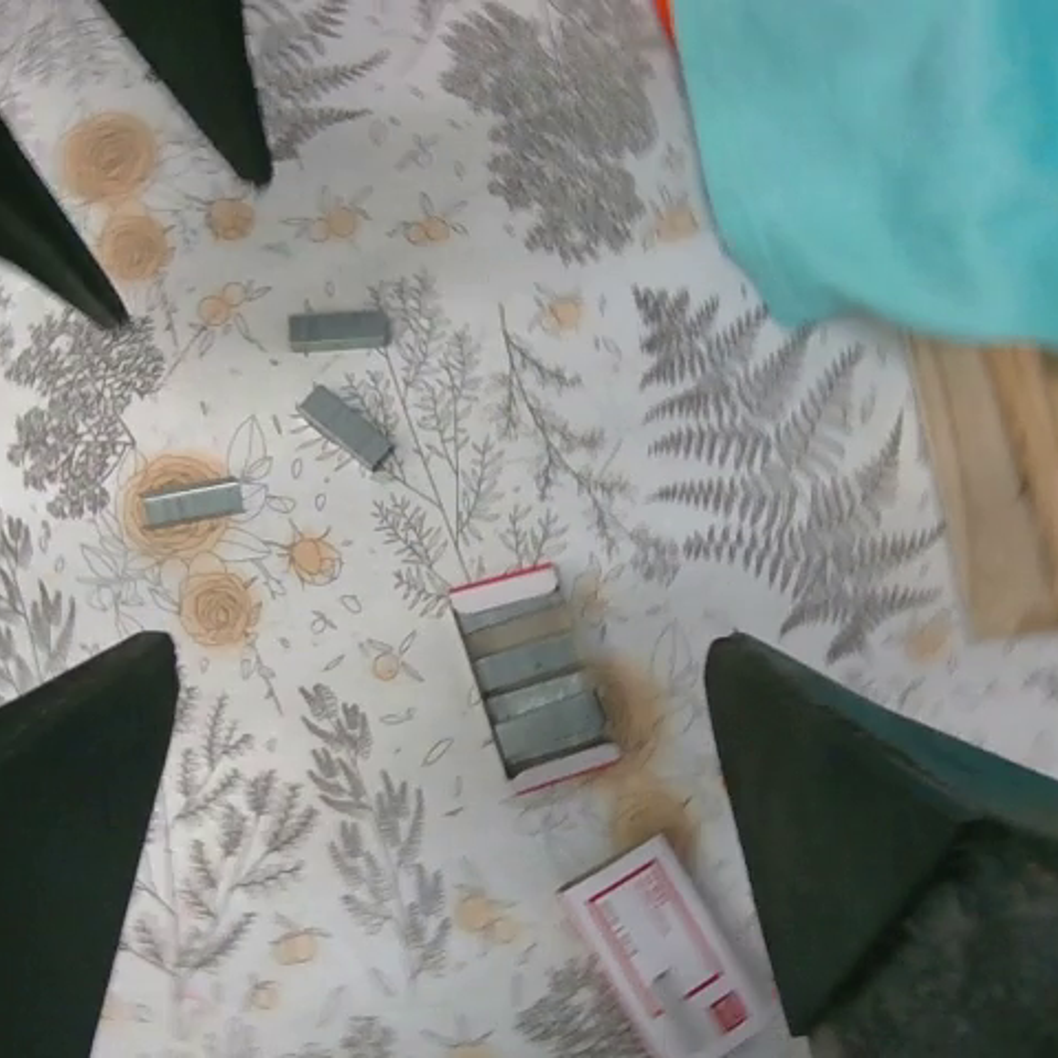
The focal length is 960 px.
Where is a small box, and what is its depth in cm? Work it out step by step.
Pixel: (693, 1001)
Edge pixels: (616, 990), (714, 926)
Size in the image = sqrt((714 - 616)**2 + (990 - 926)**2) = 117 px
Physical size ~ 3.8 cm
Depth = focal length * physical size / size in the image = 960 * 3.8 / 117 = 31.2 cm
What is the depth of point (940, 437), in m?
0.341
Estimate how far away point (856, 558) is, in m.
0.345
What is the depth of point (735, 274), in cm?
36.6
